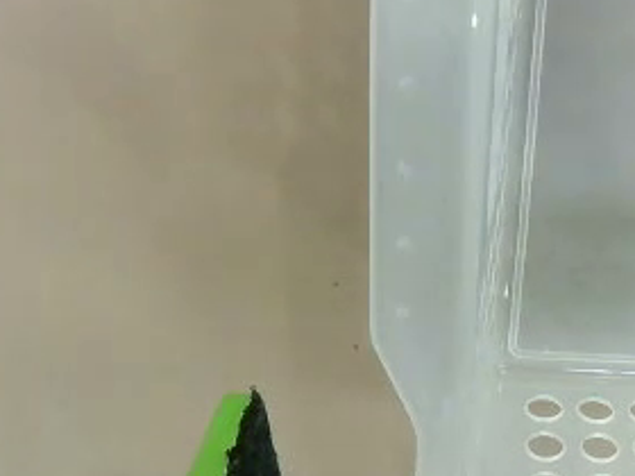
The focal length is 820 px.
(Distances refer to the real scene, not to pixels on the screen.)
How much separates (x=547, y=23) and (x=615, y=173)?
36mm

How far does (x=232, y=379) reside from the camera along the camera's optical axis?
0.698ft

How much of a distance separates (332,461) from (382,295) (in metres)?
0.129

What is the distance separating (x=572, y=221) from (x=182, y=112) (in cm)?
8.9

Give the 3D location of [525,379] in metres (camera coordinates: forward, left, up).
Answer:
(0.188, -0.048, -0.034)

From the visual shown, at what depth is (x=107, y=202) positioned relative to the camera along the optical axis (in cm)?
19.5

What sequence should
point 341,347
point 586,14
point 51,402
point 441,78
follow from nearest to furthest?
point 441,78 < point 586,14 < point 341,347 < point 51,402

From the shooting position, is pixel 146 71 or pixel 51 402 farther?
pixel 51 402

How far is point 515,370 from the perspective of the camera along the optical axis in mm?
191

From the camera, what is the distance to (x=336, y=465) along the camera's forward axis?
220mm

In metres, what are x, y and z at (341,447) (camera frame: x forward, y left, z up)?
(0.216, -0.005, -0.056)

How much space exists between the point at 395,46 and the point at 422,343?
0.039 m

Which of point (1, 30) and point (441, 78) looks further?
point (1, 30)

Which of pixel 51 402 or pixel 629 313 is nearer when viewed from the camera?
pixel 629 313

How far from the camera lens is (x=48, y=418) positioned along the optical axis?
23.7cm

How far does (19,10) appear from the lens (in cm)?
17.7

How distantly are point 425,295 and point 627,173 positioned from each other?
82 mm

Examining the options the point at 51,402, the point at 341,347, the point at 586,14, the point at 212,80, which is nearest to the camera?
the point at 586,14

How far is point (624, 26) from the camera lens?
0.149 meters

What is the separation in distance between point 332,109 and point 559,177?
50 millimetres

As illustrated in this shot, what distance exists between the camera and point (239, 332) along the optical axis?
0.205m

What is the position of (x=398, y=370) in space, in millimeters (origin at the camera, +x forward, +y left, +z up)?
(107, -10, -17)

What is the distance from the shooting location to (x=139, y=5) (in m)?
0.170
